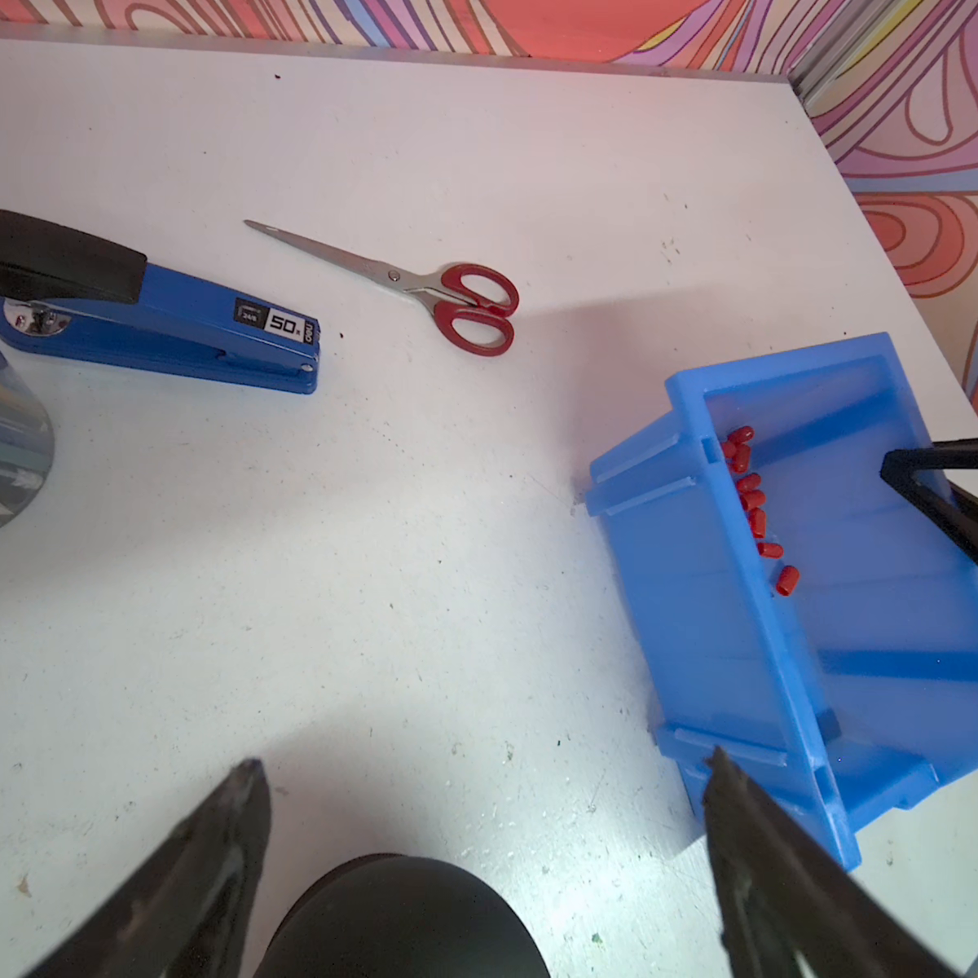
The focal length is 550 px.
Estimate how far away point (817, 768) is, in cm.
23.1
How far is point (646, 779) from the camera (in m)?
0.316
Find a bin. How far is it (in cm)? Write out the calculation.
Pixel: (712, 661)
Endpoints: (703, 367), (884, 813)
Apparent size = √((884 − 703)² + (813 − 367)²) = 481 px
Actual size ≈ 24.4 cm
Distance = focal length × actual size ÷ apparent size = 550 × 24.4 ÷ 481 = 27.9 cm
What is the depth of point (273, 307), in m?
0.285
